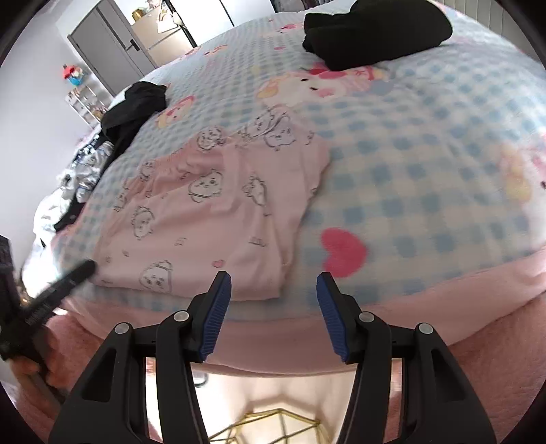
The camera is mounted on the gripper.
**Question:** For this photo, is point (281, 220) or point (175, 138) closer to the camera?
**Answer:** point (281, 220)

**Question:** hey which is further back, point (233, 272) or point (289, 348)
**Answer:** point (233, 272)

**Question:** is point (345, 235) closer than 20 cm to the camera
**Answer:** yes

